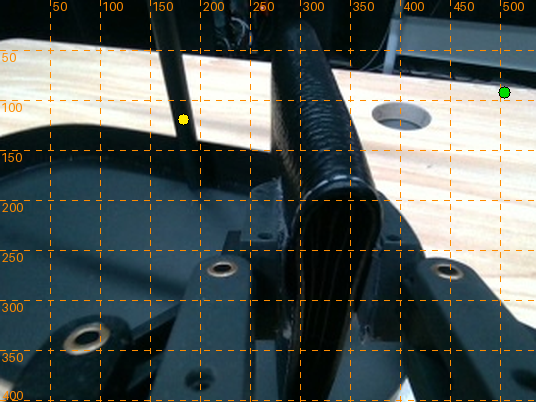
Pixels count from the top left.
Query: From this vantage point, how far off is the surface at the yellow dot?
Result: 8 in
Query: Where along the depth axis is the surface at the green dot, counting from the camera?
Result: 13 in
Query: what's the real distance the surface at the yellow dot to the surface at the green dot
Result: 12 in
